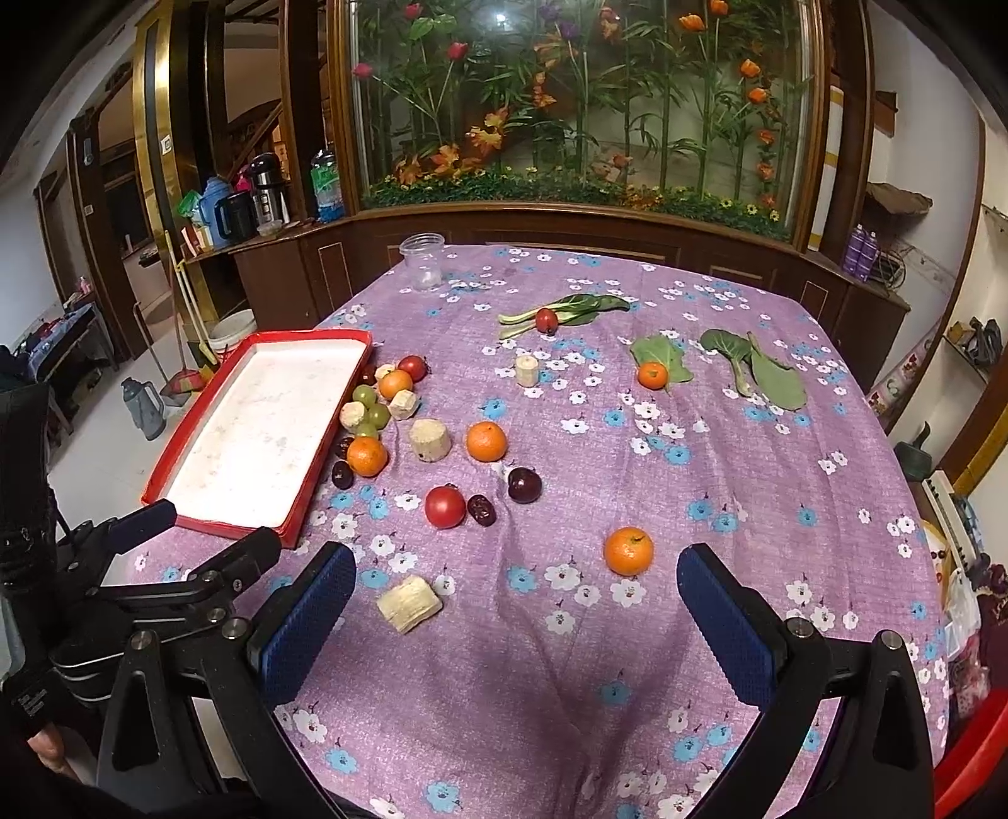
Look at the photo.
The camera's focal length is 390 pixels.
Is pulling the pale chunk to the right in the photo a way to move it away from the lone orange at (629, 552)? no
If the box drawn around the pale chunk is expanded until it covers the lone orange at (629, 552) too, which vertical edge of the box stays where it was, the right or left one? left
